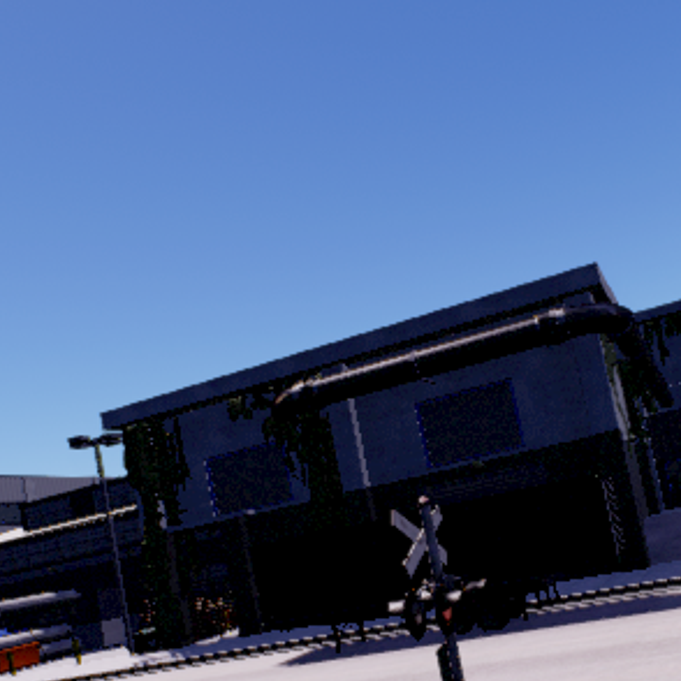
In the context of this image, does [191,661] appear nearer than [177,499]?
Yes

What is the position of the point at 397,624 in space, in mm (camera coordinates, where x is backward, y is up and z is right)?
(-22552, -9110, 1793)

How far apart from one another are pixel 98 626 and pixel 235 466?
2085 cm

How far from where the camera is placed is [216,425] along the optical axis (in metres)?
33.0

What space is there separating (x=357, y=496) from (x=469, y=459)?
184 inches

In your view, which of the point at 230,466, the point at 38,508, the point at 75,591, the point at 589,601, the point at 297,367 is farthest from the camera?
the point at 38,508

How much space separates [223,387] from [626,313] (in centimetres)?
1625

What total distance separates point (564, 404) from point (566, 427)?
0.85m

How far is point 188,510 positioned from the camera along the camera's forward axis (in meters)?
32.9

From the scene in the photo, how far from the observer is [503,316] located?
89.2ft

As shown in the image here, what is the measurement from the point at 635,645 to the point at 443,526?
778 centimetres

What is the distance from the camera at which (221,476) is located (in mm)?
32593

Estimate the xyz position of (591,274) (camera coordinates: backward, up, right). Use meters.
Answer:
(-25.30, 2.18, 8.71)

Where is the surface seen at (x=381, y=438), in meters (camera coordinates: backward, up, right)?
(-29.22, -4.01, 1.69)

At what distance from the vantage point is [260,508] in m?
31.3

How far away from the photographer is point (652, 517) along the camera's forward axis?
98.6ft

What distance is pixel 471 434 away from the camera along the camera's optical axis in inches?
1087

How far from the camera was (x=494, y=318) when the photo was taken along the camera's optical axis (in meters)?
27.3

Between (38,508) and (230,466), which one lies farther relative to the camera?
(38,508)

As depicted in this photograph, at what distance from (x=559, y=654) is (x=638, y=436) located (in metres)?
22.2

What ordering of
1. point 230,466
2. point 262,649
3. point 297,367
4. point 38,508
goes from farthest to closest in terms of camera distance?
point 38,508 → point 230,466 → point 297,367 → point 262,649

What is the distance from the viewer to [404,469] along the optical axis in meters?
28.5
